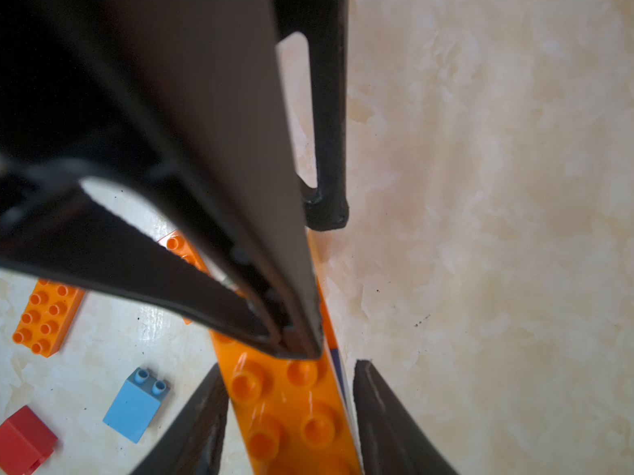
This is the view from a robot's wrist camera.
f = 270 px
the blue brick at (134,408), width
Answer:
0.032 metres
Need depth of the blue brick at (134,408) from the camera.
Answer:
0.209 metres
